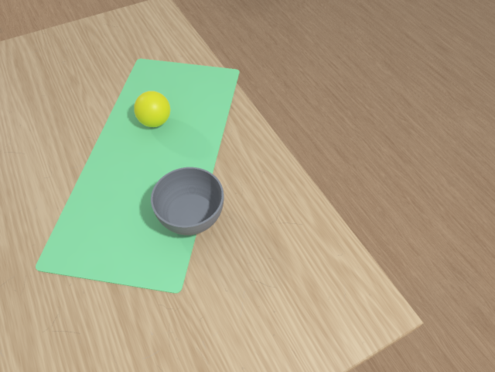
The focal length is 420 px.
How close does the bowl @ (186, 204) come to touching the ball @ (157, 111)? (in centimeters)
14.0
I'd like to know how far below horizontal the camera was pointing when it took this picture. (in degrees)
55
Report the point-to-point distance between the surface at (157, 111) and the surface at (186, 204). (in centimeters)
18.7
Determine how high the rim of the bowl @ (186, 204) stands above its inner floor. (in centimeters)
5.0
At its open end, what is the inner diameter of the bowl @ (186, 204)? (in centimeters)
10.6
